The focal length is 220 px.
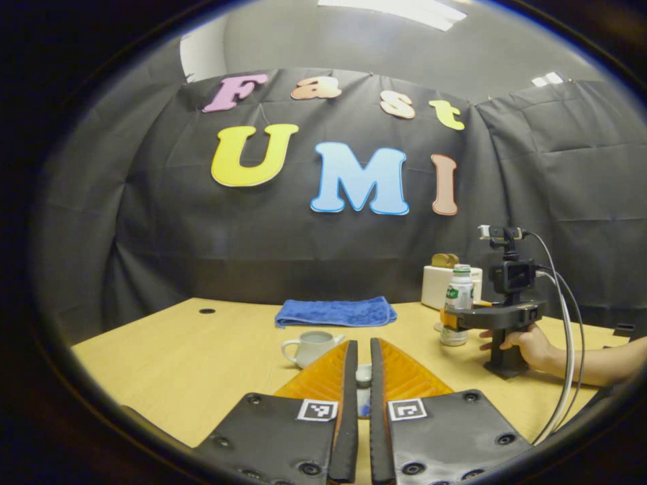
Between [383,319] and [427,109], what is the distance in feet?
3.98

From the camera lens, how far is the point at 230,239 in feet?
2.48

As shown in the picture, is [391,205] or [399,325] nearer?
[399,325]

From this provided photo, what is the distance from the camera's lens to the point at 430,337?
438 millimetres

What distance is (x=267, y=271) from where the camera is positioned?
763mm

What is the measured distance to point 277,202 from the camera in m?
0.78

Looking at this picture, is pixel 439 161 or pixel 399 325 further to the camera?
pixel 439 161

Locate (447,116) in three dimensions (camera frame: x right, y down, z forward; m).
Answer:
(0.669, -0.846, 0.882)

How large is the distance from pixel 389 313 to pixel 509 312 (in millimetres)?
436

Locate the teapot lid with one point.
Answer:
(363, 374)

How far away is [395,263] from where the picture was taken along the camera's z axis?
790 millimetres

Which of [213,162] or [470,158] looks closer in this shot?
[213,162]

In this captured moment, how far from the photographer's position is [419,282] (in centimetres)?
79.5

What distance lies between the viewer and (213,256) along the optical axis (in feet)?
2.46

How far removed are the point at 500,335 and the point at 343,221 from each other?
2.129 feet

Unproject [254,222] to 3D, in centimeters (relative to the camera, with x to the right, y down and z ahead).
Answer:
(-25.7, -8.3, 76.7)

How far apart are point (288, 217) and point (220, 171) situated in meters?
0.37

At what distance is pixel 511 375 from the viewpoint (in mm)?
182
